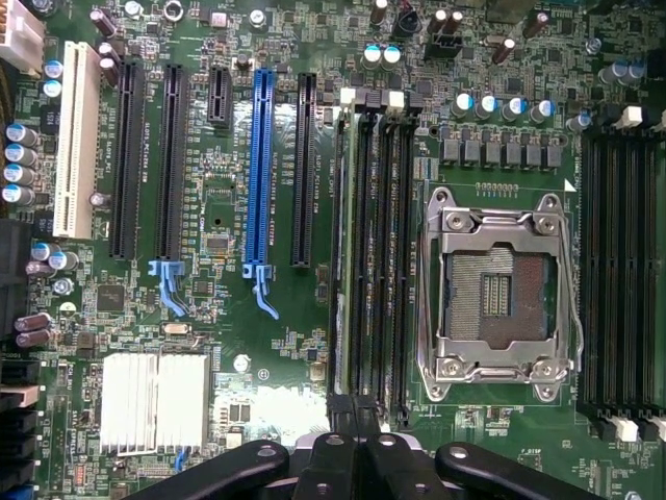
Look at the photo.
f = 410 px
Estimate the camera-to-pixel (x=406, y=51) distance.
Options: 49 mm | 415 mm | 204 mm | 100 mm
204 mm
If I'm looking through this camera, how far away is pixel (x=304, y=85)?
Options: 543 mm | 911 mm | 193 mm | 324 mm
193 mm
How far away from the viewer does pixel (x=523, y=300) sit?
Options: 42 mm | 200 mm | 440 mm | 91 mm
200 mm
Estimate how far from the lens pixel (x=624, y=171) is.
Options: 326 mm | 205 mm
205 mm
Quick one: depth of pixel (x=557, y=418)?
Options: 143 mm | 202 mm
202 mm
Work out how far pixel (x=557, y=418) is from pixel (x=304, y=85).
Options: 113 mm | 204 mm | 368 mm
204 mm
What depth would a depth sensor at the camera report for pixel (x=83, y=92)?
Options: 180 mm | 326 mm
180 mm
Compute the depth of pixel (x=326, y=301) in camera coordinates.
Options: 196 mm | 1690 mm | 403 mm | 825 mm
196 mm
